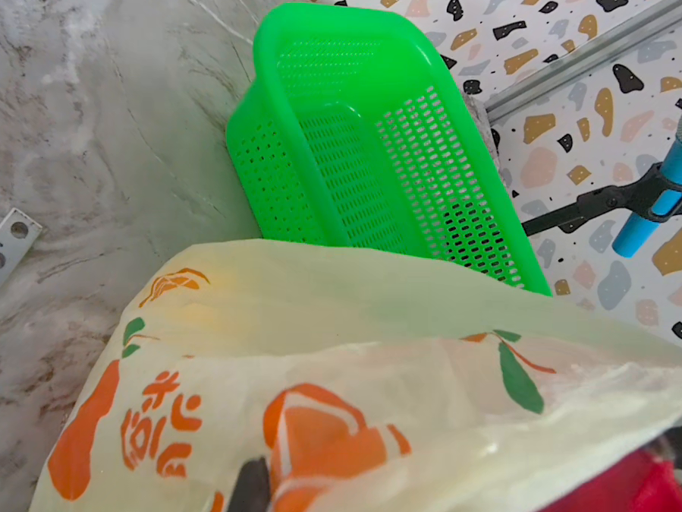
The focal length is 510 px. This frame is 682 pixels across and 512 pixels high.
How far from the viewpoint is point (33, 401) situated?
25.1 centimetres

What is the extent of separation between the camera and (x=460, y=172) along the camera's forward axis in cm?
51.2

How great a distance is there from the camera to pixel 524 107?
0.85m

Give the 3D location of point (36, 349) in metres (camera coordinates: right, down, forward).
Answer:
(-0.162, 0.046, 0.257)

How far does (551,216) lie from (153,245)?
17.09 inches

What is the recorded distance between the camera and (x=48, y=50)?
0.990ft

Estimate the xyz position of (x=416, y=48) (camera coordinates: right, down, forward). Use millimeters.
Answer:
(69, -186, 484)

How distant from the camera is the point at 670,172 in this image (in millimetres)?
510

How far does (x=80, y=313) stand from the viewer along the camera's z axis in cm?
27.8

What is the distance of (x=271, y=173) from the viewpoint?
35.3cm

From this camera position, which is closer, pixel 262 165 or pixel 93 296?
pixel 93 296

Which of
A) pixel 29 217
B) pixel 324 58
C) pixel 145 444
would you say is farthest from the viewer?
pixel 324 58

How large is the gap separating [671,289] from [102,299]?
0.71 meters

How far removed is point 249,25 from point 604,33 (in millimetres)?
553

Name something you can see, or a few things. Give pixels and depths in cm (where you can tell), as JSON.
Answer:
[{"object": "green basket", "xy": [347, 103], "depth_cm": 52.4}, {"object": "printed bag wall", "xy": [347, 356]}]

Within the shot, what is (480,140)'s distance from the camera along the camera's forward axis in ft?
1.65

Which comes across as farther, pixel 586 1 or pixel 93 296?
pixel 586 1

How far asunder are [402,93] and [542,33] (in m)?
0.34
